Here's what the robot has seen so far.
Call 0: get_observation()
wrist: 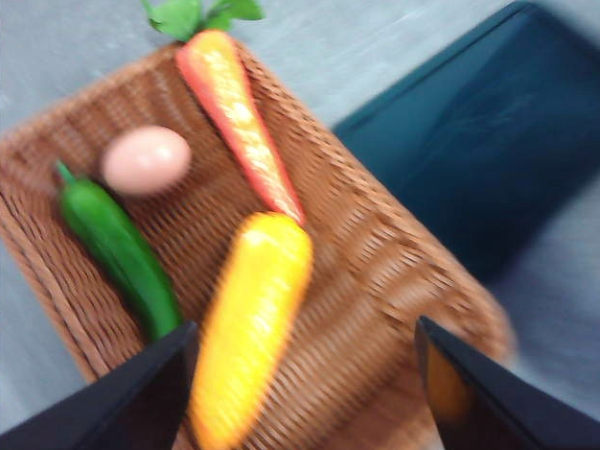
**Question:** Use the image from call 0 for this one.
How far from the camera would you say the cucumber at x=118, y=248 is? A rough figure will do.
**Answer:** 0.28 m

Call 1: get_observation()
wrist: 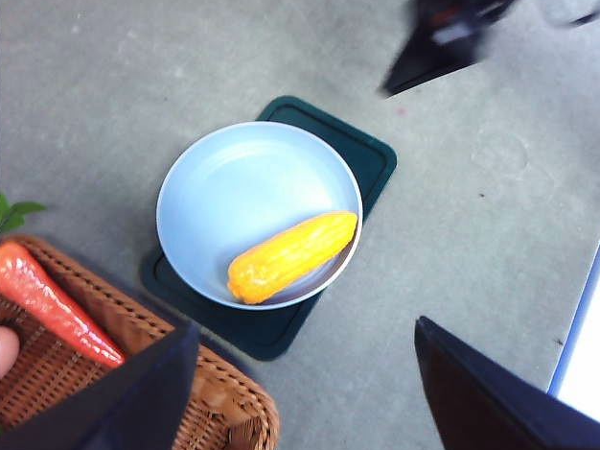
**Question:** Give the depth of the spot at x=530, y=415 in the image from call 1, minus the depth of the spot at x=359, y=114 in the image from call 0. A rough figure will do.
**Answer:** -0.29 m

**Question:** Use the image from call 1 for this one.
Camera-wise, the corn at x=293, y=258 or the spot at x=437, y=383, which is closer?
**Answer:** the spot at x=437, y=383

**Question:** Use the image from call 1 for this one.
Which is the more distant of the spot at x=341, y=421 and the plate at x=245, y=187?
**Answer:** the plate at x=245, y=187

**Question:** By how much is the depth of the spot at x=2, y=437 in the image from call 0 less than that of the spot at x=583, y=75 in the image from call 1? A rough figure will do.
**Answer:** 0.47 m

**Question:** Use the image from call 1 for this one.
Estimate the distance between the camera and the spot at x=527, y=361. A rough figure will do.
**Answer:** 0.41 m

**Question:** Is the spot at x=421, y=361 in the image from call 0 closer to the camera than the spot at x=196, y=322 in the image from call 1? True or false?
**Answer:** true

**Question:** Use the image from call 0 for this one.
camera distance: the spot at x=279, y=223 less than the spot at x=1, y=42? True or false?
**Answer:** true

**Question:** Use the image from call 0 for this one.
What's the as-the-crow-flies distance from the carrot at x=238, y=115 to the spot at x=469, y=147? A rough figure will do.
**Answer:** 0.19 m

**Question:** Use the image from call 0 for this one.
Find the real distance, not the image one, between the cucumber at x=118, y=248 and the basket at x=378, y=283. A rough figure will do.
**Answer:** 0.17 m

